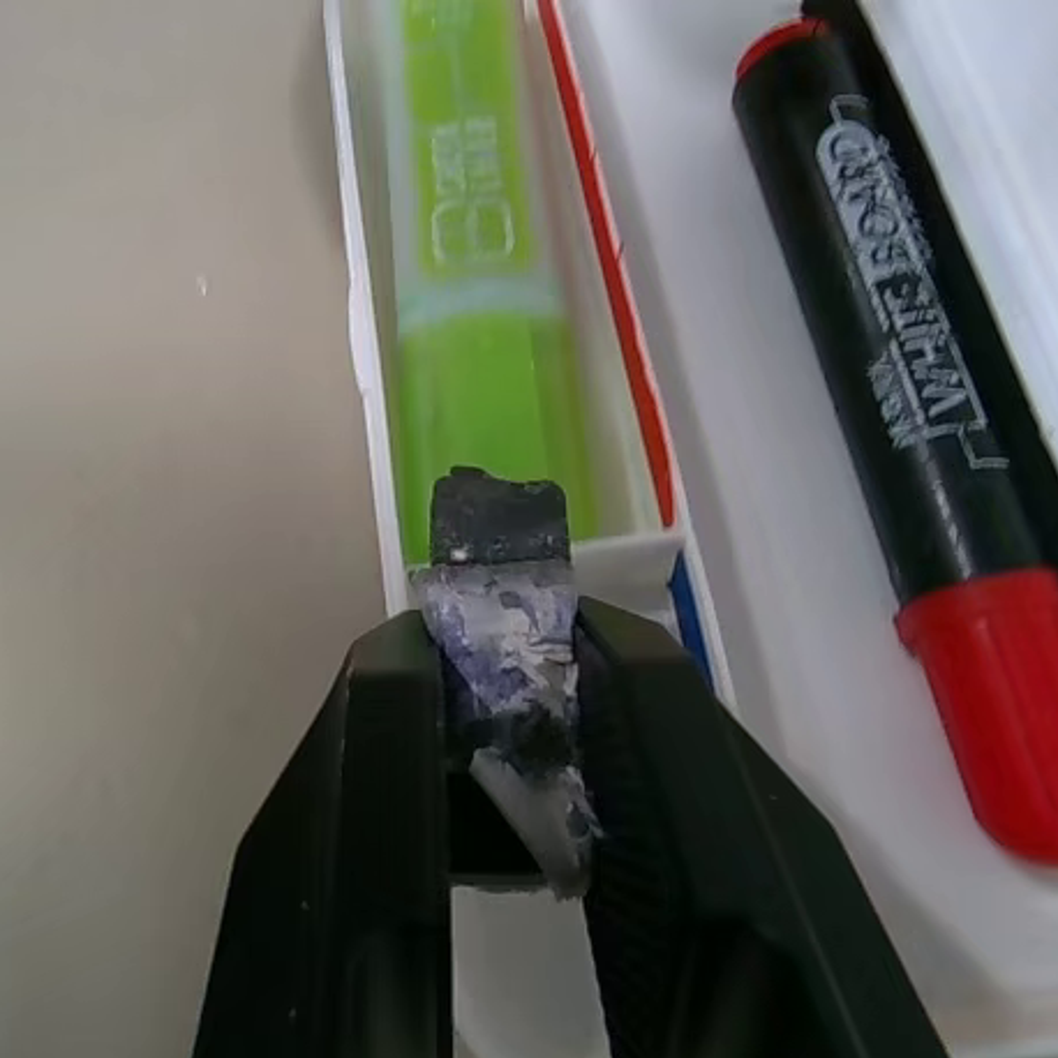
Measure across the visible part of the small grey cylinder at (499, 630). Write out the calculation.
Real size: about 3.8 cm
Endpoints: (479, 470), (527, 849)
Apparent size = sqrt((527 - 479)^2 + (849 - 470)^2) = 382 px
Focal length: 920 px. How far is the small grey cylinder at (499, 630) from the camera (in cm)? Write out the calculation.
Distance = focal length * real size / apparent size = 920 * 3.8 / 382 = 9.2 cm
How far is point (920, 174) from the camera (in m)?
0.13
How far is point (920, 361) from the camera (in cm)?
11.7
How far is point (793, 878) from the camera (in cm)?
6.1
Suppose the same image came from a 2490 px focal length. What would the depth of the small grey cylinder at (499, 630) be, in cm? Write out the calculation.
Distance = focal length * real size / apparent size = 2490 * 3.8 / 382 = 24.8 cm
